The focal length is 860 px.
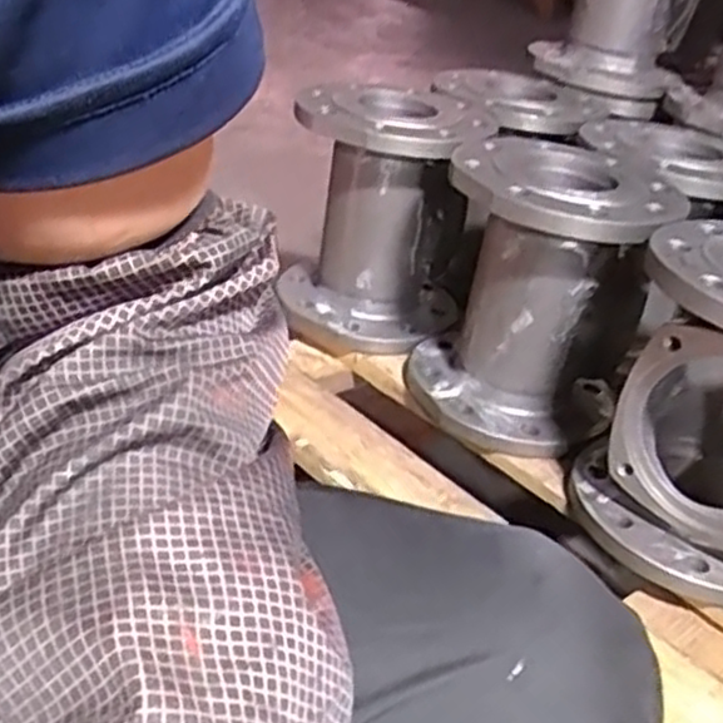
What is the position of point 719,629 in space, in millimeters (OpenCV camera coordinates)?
(259, 194, 626)

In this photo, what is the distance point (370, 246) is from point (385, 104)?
13.2 centimetres

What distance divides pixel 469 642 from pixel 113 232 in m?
0.154

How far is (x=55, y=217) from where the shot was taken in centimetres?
23.0

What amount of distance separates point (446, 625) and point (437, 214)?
0.645 metres

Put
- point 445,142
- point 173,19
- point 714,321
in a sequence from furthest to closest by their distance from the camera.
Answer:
point 445,142
point 714,321
point 173,19

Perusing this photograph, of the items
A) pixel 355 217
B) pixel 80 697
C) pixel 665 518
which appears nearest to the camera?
pixel 80 697

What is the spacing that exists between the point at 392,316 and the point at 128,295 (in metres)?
0.615

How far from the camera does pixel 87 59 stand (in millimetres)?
200

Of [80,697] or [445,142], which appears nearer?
[80,697]

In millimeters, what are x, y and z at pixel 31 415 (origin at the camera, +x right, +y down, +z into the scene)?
(-93, 15, 240)

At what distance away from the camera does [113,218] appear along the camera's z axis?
0.238 meters

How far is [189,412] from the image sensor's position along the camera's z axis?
24.4cm

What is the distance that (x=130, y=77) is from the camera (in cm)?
20.8

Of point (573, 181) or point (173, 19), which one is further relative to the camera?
point (573, 181)

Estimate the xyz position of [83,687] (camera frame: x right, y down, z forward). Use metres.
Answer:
(-0.058, 0.068, 0.178)

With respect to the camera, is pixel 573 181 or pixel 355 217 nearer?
pixel 573 181

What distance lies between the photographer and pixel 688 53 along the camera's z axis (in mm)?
1071

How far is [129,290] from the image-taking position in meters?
0.263

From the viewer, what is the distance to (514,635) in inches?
9.64

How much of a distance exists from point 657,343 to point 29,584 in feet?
1.701

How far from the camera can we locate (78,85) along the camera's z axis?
204 millimetres
